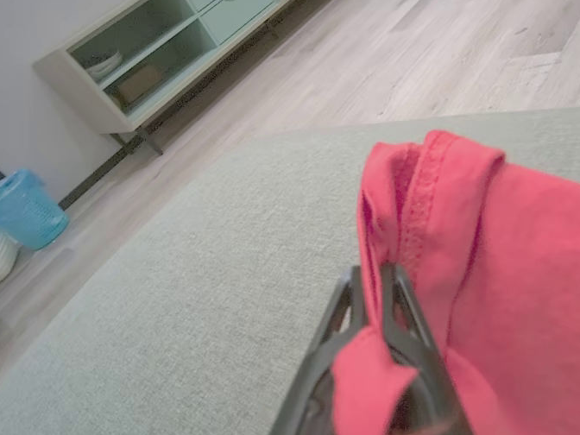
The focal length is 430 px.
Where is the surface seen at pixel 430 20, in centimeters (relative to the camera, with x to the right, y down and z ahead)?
(49.7, -70.4, 148.6)

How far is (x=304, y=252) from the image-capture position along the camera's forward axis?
274 millimetres

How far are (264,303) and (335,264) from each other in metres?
0.049

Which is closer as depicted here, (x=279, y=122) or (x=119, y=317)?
(x=119, y=317)

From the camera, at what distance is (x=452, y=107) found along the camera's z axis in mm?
1019

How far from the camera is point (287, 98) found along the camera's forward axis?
1.650m

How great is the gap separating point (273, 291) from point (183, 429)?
87mm

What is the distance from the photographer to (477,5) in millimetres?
1371

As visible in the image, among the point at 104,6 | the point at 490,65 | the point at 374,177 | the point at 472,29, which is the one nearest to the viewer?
the point at 374,177

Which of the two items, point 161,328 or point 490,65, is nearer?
point 161,328

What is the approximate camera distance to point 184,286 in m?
0.329

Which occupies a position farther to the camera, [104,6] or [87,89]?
[104,6]

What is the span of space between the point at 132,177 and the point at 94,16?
0.716m

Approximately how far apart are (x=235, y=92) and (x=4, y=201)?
99.0cm

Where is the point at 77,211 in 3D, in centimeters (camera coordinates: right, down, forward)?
(-90.0, -1.9, 201.8)

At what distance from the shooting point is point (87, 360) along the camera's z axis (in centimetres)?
33.4

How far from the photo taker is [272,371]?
215 millimetres

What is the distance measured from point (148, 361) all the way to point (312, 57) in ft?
5.735

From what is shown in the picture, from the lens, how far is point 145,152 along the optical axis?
209.4 centimetres

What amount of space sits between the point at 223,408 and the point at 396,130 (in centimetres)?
26.1

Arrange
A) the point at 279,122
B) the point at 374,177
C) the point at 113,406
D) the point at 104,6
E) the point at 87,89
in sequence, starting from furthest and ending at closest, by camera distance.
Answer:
the point at 104,6, the point at 87,89, the point at 279,122, the point at 113,406, the point at 374,177

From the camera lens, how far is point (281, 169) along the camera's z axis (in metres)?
0.403

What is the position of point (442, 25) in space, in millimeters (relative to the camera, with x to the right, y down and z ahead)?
(510, -649, 1397)
